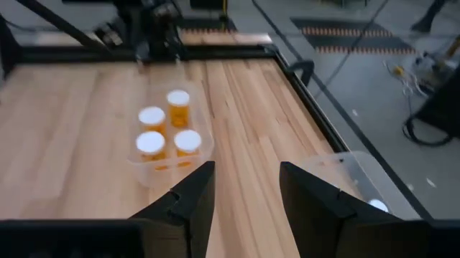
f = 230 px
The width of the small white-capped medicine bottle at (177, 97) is 3.7 cm.
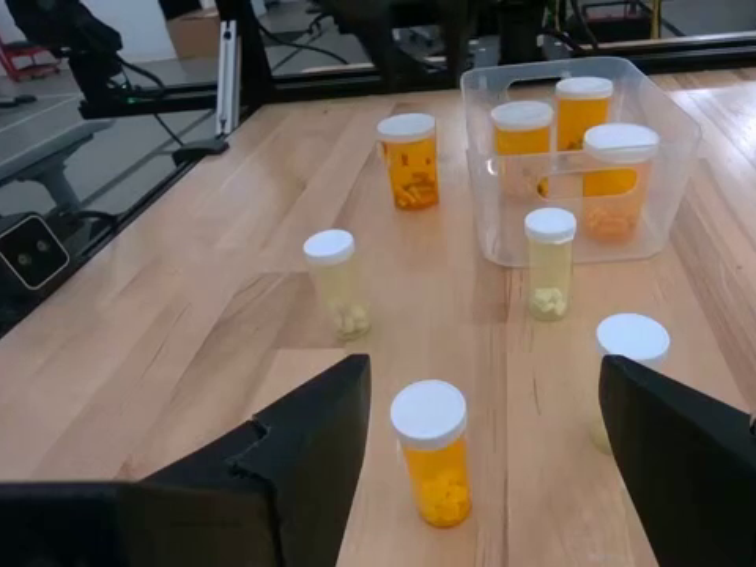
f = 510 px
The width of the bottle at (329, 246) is 2.3 cm.
